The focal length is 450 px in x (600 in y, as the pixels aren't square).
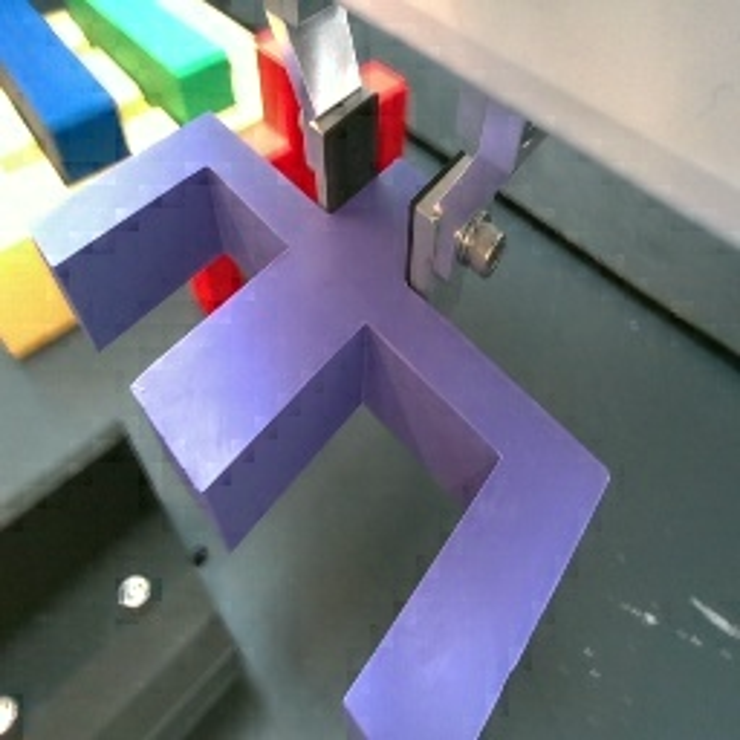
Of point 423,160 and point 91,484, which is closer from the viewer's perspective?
point 91,484

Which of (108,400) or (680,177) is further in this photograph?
(108,400)

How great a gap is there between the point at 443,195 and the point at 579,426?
0.542 ft

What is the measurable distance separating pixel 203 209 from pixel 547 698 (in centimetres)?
18.8

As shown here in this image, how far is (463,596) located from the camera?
0.09 m

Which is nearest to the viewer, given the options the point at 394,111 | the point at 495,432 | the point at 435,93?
the point at 495,432

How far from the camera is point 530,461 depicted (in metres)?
0.11

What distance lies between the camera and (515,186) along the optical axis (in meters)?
0.33

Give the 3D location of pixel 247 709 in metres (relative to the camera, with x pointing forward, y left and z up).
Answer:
(0.170, 0.044, -0.097)

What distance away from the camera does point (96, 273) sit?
0.14 m

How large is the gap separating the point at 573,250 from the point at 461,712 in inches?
11.24

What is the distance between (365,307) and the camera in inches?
4.96

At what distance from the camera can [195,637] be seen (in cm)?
17.4

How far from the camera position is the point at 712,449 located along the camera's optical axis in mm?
230

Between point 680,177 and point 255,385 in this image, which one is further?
point 255,385

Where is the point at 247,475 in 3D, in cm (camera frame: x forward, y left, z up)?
(11.0, 2.8, -1.9)

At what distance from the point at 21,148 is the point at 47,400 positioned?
125 millimetres

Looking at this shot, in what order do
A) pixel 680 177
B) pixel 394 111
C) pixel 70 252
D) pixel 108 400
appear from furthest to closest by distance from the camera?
pixel 394 111
pixel 108 400
pixel 70 252
pixel 680 177

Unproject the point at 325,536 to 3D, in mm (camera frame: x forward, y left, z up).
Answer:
(205, 17, -57)

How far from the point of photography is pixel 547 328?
27.3 cm

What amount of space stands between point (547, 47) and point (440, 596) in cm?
7.5

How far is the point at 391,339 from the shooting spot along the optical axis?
0.12m

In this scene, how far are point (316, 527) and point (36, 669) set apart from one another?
114 mm
